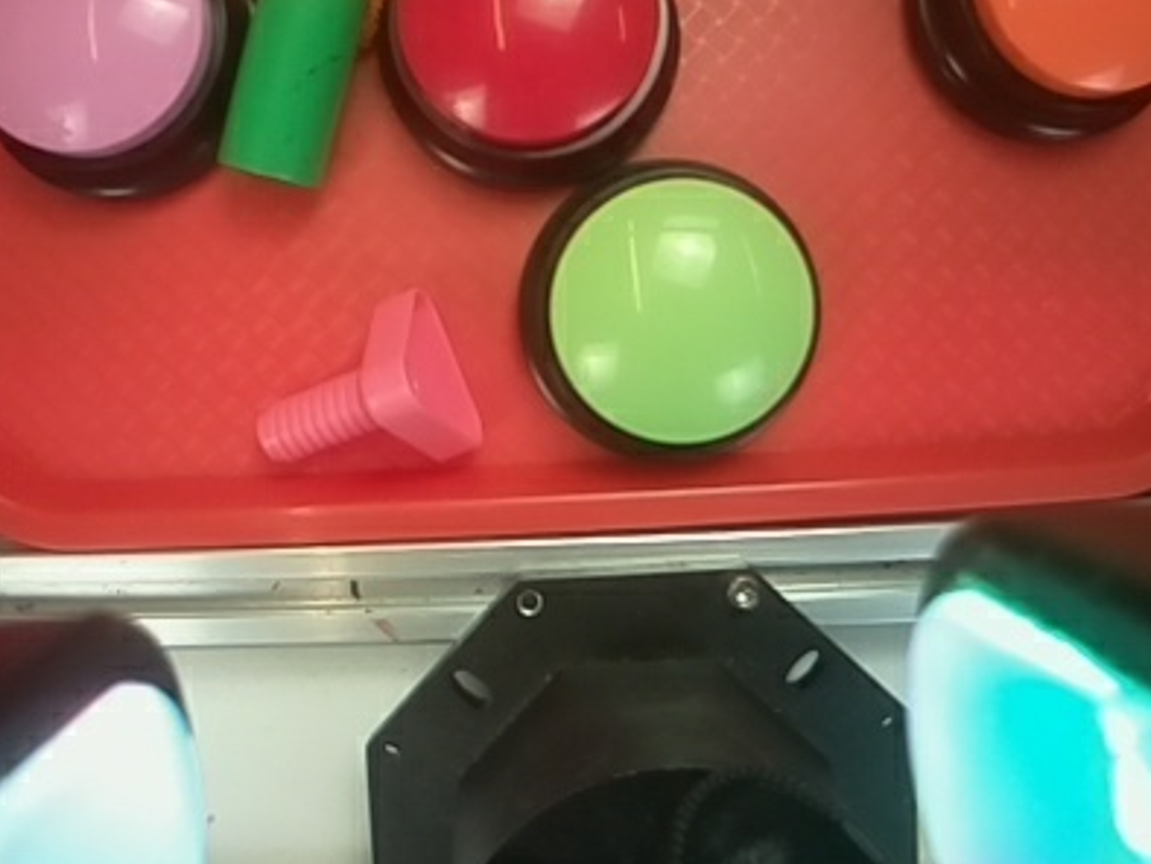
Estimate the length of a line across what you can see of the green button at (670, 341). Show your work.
Physical span: about 7.9 cm
Opposite edges: (670, 164), (670, 453)
Apparent span = 453 - 164 = 289 px
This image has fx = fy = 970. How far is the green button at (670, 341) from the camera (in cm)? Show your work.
Depth = focal length * physical span / apparent span = 970 * 7.9 / 289 = 26.5 cm
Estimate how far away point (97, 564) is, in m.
0.274
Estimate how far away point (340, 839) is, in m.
0.281
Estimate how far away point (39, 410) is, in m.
0.283
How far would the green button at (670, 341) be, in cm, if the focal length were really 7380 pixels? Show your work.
Depth = focal length * physical span / apparent span = 7380 * 7.9 / 289 = 201.7 cm
